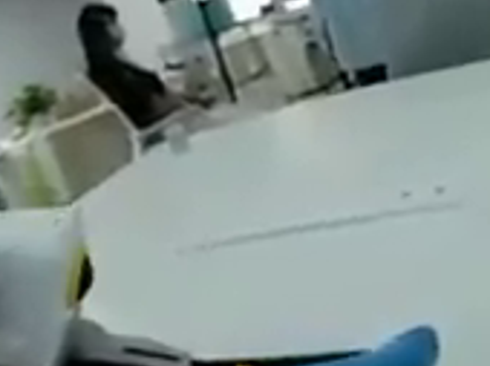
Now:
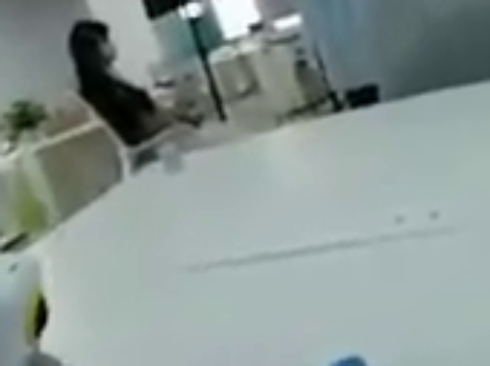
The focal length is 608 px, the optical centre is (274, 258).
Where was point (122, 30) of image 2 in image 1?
[131, 13]
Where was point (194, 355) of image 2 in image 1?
[200, 335]
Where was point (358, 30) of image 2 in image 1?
[366, 8]
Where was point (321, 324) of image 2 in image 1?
[328, 302]
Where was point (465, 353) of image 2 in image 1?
[475, 330]
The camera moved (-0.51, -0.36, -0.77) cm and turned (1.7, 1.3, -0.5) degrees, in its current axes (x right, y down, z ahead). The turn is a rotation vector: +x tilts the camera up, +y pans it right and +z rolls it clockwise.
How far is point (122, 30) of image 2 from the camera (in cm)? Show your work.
Match in image 1: (131, 13)
Lens distortion: too large to triangulate
Depth: about 559.4 cm
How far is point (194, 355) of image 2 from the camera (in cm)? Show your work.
Match in image 1: (200, 335)
Lens distortion: small
Without the rotation = (200, 335) rotated by (-1.7, -1.3, 0.5) degrees = (185, 353)
Parallax in x = 185 - 194 = -9 px, too small to triangulate
Depth: about 45.8 cm
